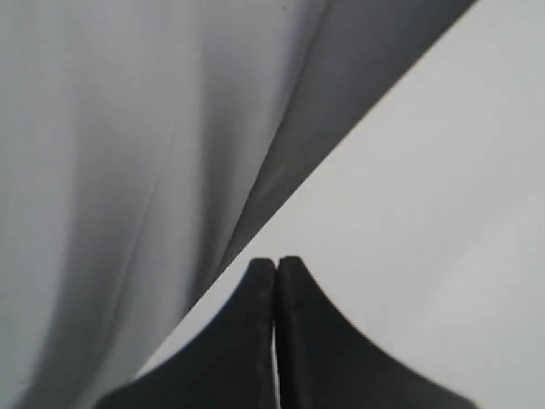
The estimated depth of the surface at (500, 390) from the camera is 35.5 cm.
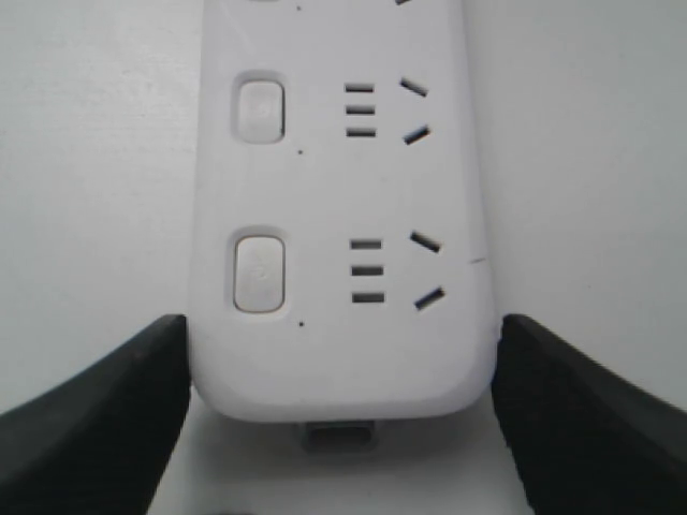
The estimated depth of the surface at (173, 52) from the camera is 17.2 cm.
